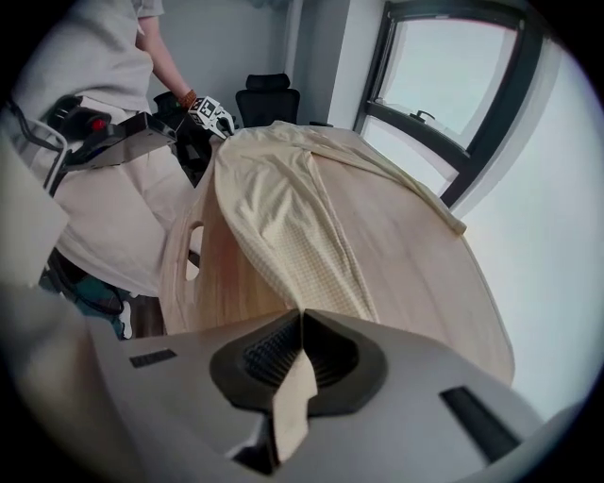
Q1. Judging by depth only, is the spot at (355,134) nearer to the viewer than the pants at (284,190)? Format: JSON
A1. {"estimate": false}

Q2. Estimate the true distance between the pants at (284,190) and the spot at (398,180). In inches, please. Format: JSON
A2. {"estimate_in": 16.0}

Q3. Between the spot at (402,124) and the spot at (398,180), which is further from where the shot was taken? Format: JSON
A3. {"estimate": "spot at (402,124)"}

